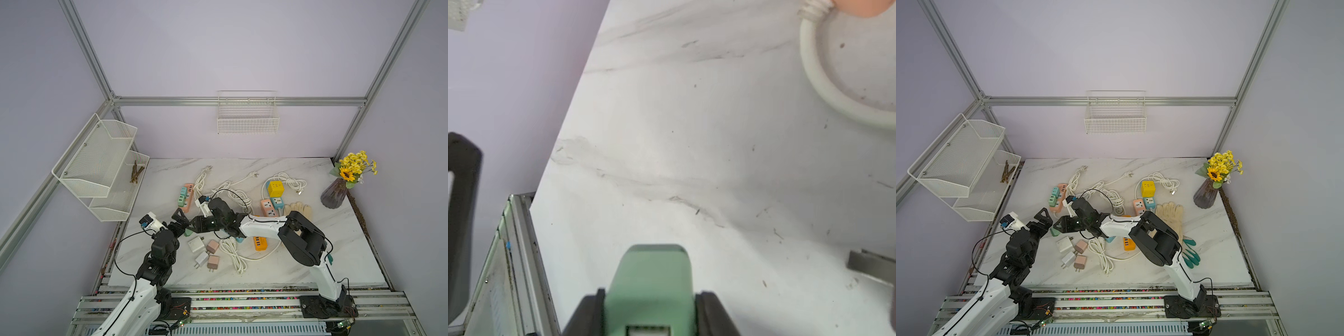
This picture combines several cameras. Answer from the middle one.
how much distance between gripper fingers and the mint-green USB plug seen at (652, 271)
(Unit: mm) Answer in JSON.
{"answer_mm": 11}

